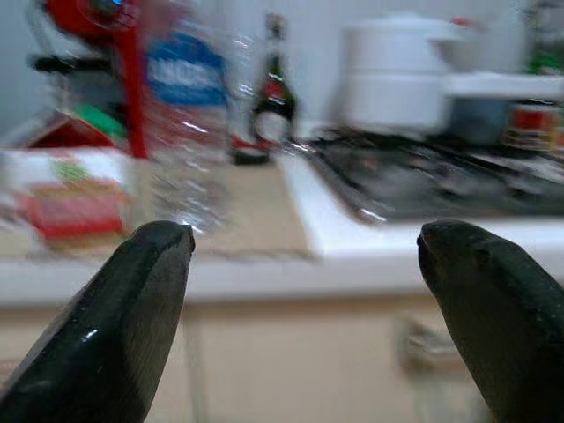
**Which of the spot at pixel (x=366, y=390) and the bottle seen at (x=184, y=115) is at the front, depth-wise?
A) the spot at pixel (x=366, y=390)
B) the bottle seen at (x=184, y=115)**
B

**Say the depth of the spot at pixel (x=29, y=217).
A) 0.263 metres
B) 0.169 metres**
A

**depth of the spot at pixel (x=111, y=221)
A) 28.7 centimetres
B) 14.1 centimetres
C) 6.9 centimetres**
A

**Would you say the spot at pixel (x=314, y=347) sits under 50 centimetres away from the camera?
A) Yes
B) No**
A

